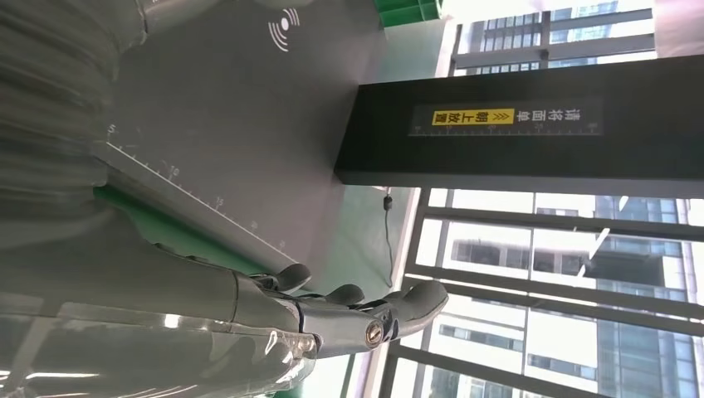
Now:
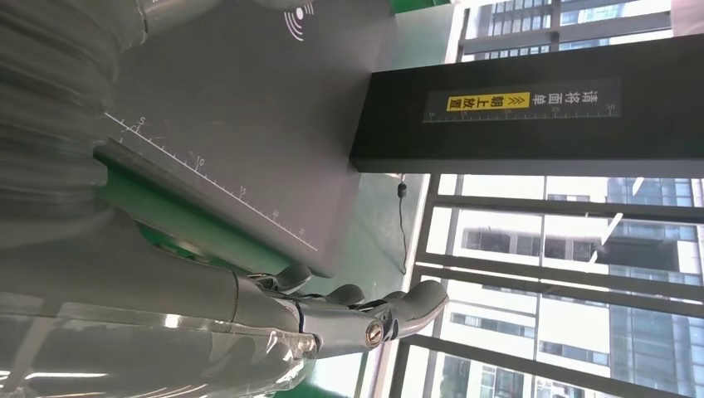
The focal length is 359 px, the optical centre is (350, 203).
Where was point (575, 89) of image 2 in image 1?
[559, 106]
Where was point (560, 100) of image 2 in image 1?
[544, 117]
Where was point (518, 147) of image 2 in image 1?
[502, 162]
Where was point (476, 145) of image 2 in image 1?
[461, 160]
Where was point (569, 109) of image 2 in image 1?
[552, 127]
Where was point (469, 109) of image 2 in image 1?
[454, 123]
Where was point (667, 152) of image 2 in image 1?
[648, 172]
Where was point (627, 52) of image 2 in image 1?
[609, 72]
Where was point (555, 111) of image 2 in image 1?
[539, 128]
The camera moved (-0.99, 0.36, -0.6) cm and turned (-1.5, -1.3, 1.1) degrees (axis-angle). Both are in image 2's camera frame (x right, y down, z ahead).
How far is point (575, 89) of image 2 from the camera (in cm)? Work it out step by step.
Same point in image 1: (559, 106)
Lens distortion: small
Without the rotation = (559, 106) rotated by (1.5, 1.3, -1.1) degrees = (570, 90)
Shift in x = 570 − 575 = -5 px, too small to triangulate
Estimated depth ≈ 37.8 cm
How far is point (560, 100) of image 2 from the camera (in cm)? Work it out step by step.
Same point in image 1: (544, 117)
Lens distortion: small
Without the rotation = (544, 117) rotated by (1.5, 1.3, -1.1) degrees = (554, 102)
Shift in x = 554 − 560 = -6 px, too small to triangulate
Estimated depth ≈ 37.9 cm
